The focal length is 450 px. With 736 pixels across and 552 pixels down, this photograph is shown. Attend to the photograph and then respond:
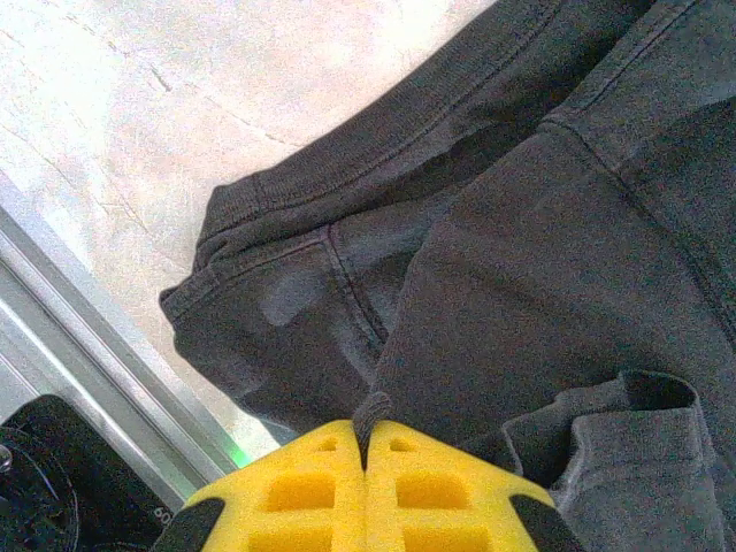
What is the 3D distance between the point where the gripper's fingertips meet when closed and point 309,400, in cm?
9.1

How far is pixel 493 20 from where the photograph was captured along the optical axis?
0.165 m

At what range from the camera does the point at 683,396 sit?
153 mm

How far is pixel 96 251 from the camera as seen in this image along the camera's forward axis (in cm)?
19.6

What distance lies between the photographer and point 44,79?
7.35 inches

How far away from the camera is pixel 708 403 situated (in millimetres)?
166

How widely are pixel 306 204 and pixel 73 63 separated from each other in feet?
0.378

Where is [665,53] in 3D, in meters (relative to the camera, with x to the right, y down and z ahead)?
(0.107, -0.079, 0.157)

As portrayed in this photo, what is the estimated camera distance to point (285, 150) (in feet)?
0.605

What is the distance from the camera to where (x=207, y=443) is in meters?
0.207

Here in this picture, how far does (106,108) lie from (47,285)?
83 millimetres

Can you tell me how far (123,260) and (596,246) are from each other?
0.193m

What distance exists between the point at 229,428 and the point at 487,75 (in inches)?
7.20

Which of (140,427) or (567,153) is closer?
(567,153)

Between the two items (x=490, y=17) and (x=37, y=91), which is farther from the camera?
(x=37, y=91)

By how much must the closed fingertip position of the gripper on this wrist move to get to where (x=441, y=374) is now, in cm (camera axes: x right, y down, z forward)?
(2.7, -0.1, 6.5)

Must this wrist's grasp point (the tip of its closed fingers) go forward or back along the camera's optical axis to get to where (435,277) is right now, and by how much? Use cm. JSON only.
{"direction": "forward", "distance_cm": 6.9}

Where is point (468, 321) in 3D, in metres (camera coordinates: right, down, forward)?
(0.038, 0.016, 0.161)

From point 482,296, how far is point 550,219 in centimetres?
3.8

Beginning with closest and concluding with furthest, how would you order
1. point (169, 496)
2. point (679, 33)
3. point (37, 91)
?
point (679, 33)
point (37, 91)
point (169, 496)

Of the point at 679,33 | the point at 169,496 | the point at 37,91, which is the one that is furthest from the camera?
the point at 169,496

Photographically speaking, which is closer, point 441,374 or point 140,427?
point 441,374

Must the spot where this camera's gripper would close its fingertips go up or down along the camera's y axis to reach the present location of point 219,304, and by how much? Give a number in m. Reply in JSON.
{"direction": "up", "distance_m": 0.025}

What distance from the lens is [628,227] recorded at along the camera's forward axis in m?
0.167

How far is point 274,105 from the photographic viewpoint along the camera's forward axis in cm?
18.2

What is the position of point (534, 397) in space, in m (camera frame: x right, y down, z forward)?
(0.062, 0.043, 0.161)

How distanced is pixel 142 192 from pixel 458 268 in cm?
13.5
